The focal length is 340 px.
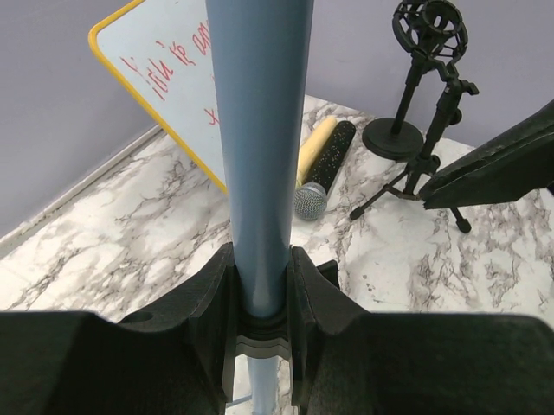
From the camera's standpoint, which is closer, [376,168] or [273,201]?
[273,201]

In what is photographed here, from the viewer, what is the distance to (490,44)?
546 millimetres

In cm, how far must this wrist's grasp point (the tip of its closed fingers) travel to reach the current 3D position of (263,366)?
6.6

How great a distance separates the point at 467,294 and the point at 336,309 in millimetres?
429

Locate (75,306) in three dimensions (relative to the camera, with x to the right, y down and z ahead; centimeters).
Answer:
(-24.6, 11.4, 40.4)

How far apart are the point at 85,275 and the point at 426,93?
64.6 centimetres

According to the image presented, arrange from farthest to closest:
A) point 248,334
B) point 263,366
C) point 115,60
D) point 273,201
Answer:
point 115,60 → point 263,366 → point 248,334 → point 273,201

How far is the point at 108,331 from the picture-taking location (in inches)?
1.59

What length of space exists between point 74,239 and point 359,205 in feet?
1.366

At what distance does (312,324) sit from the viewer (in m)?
0.066

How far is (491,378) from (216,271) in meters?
0.089

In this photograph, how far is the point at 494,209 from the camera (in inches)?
20.96

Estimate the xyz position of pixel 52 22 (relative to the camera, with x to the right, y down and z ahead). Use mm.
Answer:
(-284, -237, 419)

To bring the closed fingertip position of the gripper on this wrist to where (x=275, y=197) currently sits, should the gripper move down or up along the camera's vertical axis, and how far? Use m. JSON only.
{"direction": "up", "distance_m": 0.022}

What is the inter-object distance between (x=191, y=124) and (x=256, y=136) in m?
0.384

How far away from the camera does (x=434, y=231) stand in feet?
1.637

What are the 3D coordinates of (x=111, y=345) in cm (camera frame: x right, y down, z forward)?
(-2.1, 1.7, 4.2)

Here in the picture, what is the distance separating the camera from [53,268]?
436 mm

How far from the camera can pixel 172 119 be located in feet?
1.331

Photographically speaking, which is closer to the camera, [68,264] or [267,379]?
[267,379]

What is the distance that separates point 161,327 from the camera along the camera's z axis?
0.063 m

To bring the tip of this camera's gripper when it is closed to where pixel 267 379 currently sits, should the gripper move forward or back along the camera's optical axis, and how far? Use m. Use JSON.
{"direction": "forward", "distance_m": 0.043}

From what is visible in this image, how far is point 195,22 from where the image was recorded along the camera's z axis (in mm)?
478

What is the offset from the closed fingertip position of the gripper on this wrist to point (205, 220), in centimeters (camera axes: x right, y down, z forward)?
(-10.2, -0.7, 34.8)

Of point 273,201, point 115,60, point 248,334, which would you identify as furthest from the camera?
point 115,60

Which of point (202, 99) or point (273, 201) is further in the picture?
point (202, 99)
